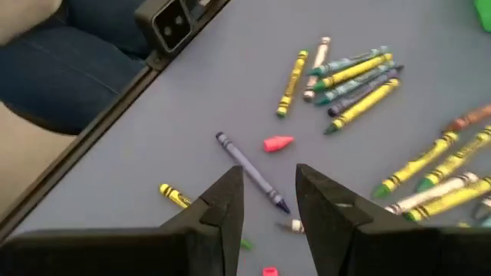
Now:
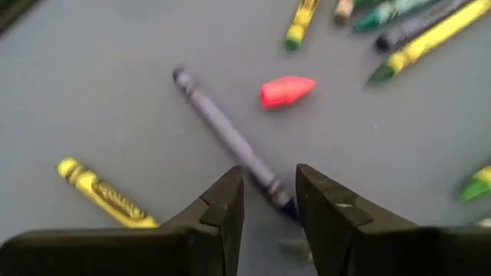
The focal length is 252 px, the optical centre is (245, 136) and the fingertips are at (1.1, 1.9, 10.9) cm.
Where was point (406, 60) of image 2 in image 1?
[345, 121]
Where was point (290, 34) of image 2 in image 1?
[279, 111]
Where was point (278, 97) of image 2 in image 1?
[273, 146]
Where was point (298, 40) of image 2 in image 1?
[284, 113]
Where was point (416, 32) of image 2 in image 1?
[349, 105]
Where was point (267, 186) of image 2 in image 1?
[269, 192]
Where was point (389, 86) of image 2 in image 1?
[336, 135]
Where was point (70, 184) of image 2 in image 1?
[165, 196]
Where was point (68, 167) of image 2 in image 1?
[165, 188]
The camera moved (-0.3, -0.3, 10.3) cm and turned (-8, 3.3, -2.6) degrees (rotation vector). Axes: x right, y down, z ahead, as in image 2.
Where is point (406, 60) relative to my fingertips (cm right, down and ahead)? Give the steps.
Same point in image 1: (345, 121)
Lens distortion: small
With the camera's turn undone = (345, 121) rotated by (8, -3.3, 2.6) degrees = (331, 90)
Disparity in x = 331 - 406 = -75 px
Pixels from centre = 331 - 245 = 86 px
Depth = (focal length * move right - pixels from centre * move ahead) / disparity = (252 * (-0.3) - 86 * 10.3) / (-75) = (-75.6 - 885.8) / (-75) = -961.4 / (-75) = 12.8 cm
Right of the camera = (x - centre x) * depth / focal length = (406 - 245) * 12.8 / 252 = 8.2 cm
Down from the camera = (y - centre y) * depth / focal length = (60 - 136) * 12.8 / 252 = -3.9 cm
From the fingertips = (right, down, depth) - fingertips = (8.2, -3.9, 12.8) - (1.1, 1.9, 10.9) = (7.1, -5.8, 1.9) cm
Between the fingers? no
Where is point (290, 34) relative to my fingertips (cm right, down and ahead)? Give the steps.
Same point in image 1: (279, 111)
Lens distortion: small
With the camera's turn undone = (279, 111) rotated by (8, -3.3, 2.6) degrees = (267, 76)
Disparity in y = 76 - 34 = 42 px
Pixels from centre = 76 - 136 = -60 px
Depth = (focal length * move down - pixels from centre * move ahead) / disparity = (252 * (-0.3) - (-60) * 10.3) / 42 = (-75.6 - (-618)) / 42 = 542.4 / 42 = 12.9 cm
Right of the camera = (x - centre x) * depth / focal length = (290 - 245) * 12.9 / 252 = 2.3 cm
Down from the camera = (y - centre y) * depth / focal length = (34 - 136) * 12.9 / 252 = -5.2 cm
From the fingertips = (right, down, depth) - fingertips = (2.3, -5.2, 12.9) - (1.1, 1.9, 10.9) = (1.2, -7.1, 2.0) cm
Between the fingers? no
